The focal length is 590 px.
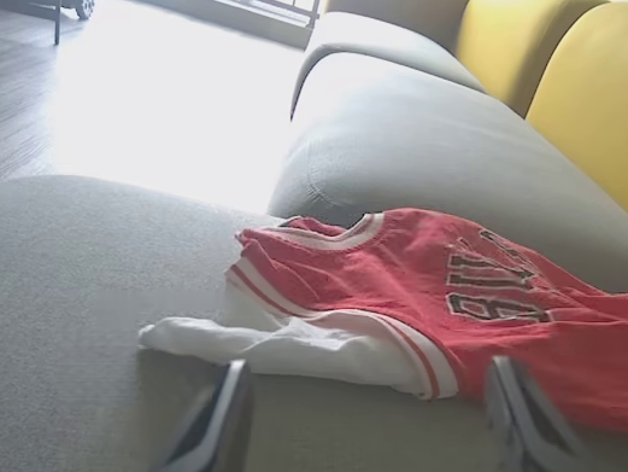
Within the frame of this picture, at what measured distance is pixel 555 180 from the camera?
2.984 ft

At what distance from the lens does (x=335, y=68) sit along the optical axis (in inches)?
51.42

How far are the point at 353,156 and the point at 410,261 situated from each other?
1.250 ft

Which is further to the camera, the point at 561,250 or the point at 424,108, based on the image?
the point at 424,108

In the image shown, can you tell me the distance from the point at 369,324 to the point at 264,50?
2.838 metres

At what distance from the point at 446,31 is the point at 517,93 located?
975 mm

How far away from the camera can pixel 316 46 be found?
67.90 inches

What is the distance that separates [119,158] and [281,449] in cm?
129.4

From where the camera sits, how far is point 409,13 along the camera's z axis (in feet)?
8.308

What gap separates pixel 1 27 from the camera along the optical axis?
2.149 m

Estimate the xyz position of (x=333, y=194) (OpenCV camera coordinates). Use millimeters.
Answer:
(23, -47, 691)

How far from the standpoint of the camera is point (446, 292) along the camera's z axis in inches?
14.68

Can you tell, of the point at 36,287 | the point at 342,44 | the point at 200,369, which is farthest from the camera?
the point at 342,44

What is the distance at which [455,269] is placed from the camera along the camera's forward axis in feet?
1.293

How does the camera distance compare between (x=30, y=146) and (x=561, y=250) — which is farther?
(x=30, y=146)

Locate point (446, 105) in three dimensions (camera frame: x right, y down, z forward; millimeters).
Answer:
(266, -261, 1192)

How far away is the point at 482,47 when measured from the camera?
6.766ft
